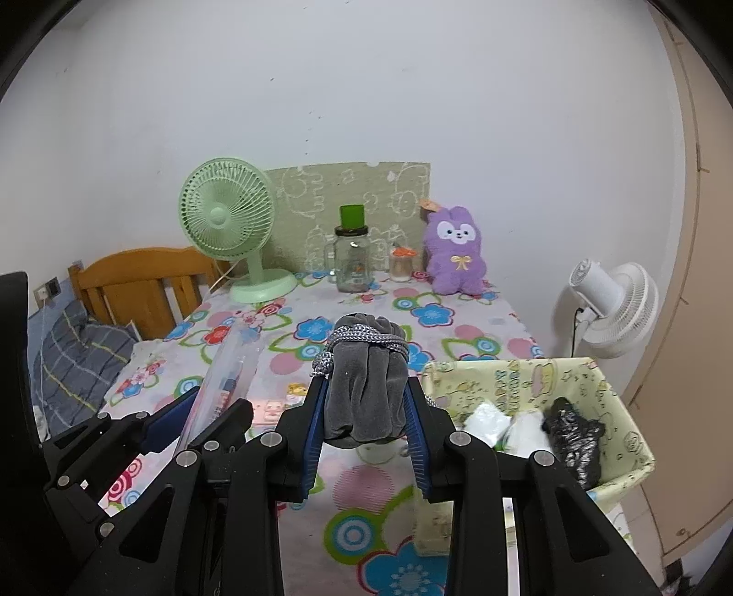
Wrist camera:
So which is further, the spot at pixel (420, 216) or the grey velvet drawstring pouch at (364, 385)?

The spot at pixel (420, 216).

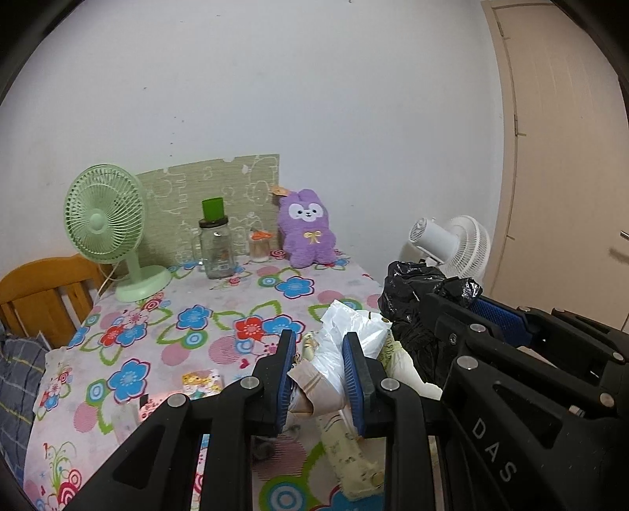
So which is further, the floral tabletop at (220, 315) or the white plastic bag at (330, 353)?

The floral tabletop.

